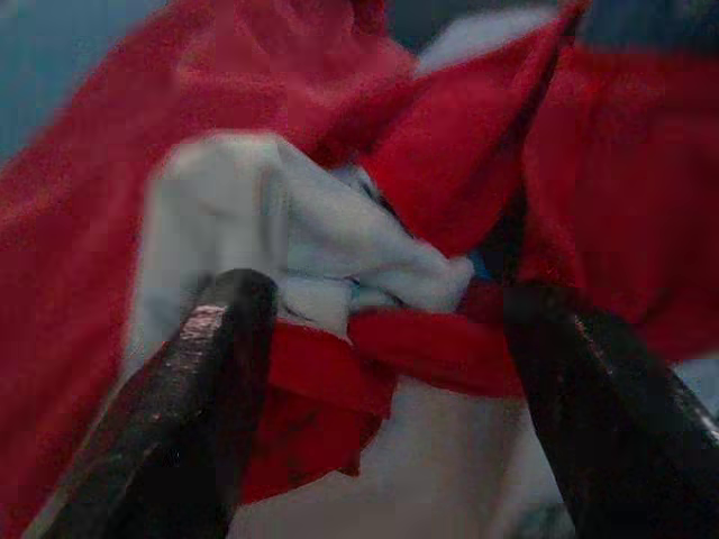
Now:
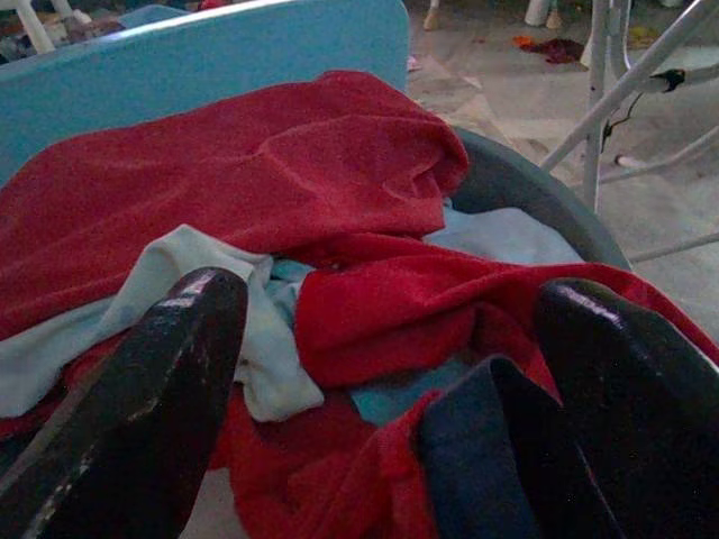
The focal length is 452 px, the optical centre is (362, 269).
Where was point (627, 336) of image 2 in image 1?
on the gripper
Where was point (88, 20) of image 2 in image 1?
out of view
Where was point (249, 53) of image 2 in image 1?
out of view
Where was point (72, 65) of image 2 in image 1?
out of view
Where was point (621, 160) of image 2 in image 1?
out of view
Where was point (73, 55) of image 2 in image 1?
out of view
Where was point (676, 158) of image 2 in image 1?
out of view
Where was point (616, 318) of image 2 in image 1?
on the gripper
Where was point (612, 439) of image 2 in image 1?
on the gripper
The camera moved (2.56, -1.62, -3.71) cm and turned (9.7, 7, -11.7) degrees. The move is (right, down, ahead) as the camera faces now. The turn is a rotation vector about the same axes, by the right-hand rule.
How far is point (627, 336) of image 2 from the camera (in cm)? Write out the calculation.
Same point in image 1: it moves with the camera, so can't triangulate
Estimated depth ≈ 7.0 cm
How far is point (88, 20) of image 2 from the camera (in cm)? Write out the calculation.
Same point in image 1: out of view, so can't triangulate
Estimated depth ≈ 155.9 cm
